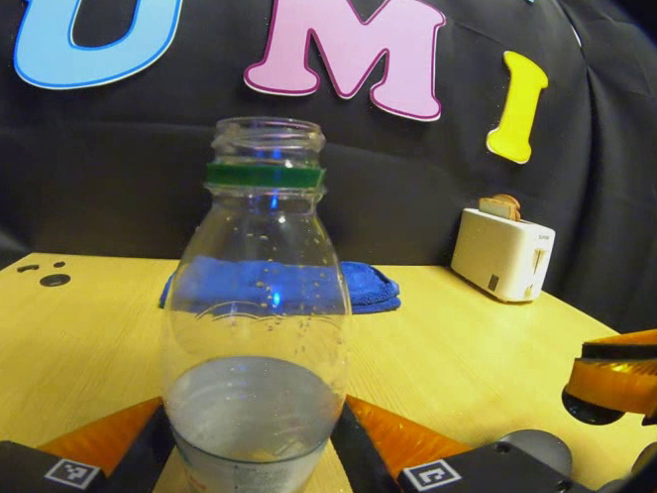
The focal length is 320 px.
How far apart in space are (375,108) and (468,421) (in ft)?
1.59

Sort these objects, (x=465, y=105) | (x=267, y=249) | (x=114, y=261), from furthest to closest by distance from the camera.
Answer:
1. (x=465, y=105)
2. (x=114, y=261)
3. (x=267, y=249)

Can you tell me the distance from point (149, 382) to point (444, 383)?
0.27 m

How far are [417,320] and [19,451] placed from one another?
42.1 centimetres

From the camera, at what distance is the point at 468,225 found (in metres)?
0.62

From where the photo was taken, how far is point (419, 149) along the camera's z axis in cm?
52.9

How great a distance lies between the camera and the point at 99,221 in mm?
402

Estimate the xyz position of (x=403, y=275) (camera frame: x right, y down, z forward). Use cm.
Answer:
(14.1, 5.8, 57.6)

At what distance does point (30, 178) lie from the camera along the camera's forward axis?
32.0 centimetres

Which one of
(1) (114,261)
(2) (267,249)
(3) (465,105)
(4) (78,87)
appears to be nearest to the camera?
(2) (267,249)

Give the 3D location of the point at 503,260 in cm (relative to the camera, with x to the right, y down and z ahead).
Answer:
(32.3, 2.4, 51.5)

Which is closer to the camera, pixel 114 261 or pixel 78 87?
pixel 78 87

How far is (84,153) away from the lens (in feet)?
1.13

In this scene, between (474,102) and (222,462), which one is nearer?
(222,462)

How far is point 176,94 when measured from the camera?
36.0cm

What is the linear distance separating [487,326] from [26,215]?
0.75 metres

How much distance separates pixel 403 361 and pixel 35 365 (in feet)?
1.20

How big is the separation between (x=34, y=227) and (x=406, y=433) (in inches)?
23.15

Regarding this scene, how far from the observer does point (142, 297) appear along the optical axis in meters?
0.35

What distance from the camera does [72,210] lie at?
0.38 m

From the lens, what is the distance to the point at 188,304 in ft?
0.26

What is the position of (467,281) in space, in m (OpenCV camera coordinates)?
(0.288, 0.075, 0.605)
